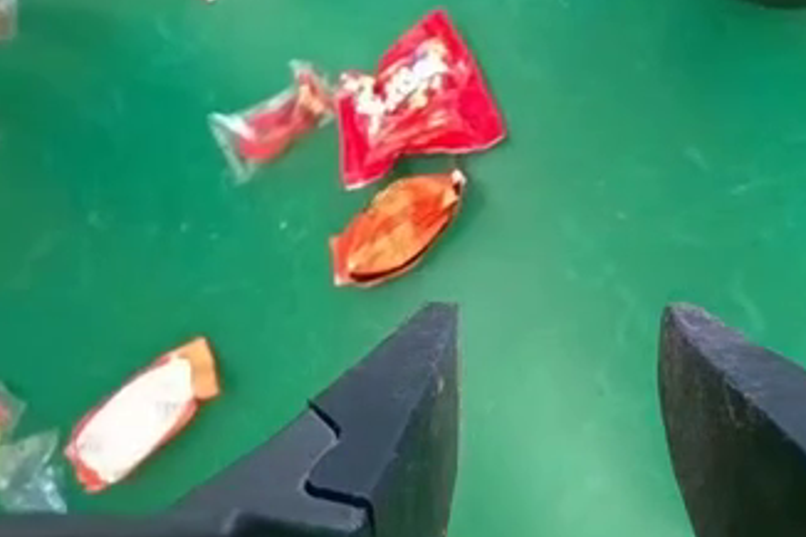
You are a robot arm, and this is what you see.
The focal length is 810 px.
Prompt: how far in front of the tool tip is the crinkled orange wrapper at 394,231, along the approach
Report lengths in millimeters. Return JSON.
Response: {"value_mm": 252}

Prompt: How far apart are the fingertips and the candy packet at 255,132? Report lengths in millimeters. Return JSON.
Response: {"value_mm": 335}

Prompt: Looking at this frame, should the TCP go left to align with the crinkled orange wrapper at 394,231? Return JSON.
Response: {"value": true}

